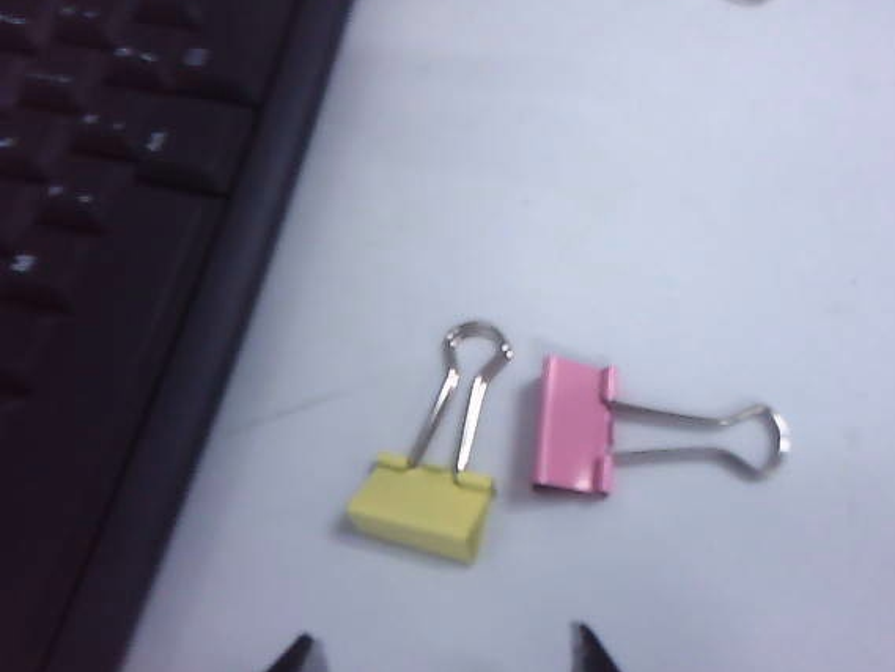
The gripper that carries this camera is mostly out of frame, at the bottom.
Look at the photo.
the pink clip @ column 573, row 427 left/right of gripper:
right
the pink clip @ column 573, row 427 range from camera:
13.7 centimeters
fingertip-to-yellow binder clip @ column 419, row 507 distance:
4.4 centimeters
